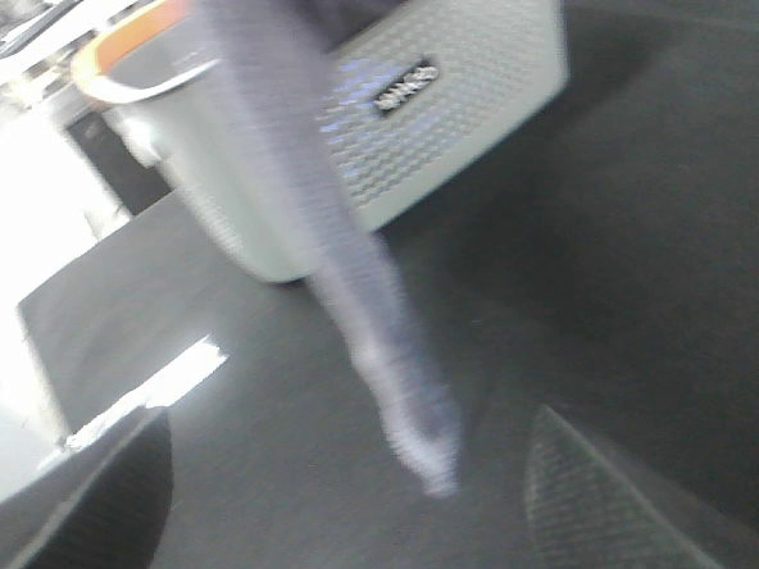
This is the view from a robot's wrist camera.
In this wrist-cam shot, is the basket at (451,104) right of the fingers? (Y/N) Y
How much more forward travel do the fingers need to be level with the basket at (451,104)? 38.6 cm
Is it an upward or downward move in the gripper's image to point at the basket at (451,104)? up
